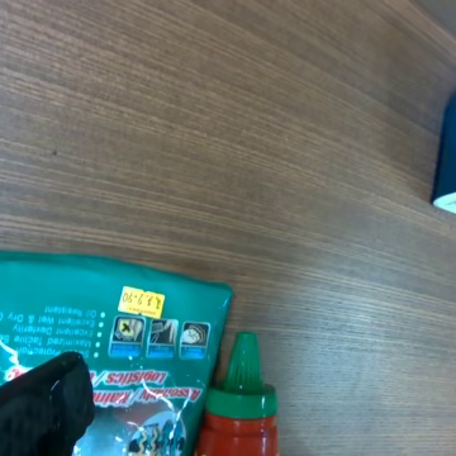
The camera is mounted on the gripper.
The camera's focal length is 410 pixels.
| fingers to the green packet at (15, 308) forward along the approach axis | 7 centimeters |
| the green packet lateral side relative to the gripper | Left |
